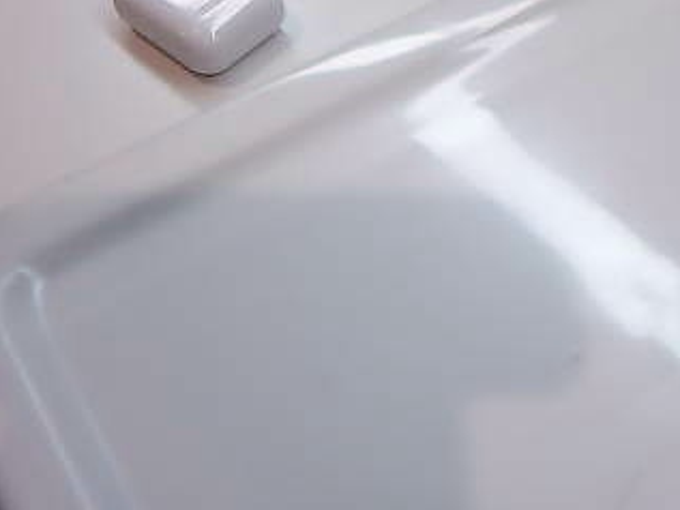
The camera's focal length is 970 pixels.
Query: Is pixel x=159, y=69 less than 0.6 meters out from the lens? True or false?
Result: true
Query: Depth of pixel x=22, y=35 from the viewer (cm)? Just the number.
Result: 38.2
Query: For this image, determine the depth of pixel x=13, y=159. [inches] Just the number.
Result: 13.8
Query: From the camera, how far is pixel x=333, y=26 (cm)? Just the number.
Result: 36.8
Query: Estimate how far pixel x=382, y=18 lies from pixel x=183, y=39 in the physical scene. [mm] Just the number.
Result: 74
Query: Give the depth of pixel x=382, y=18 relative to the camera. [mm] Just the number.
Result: 369
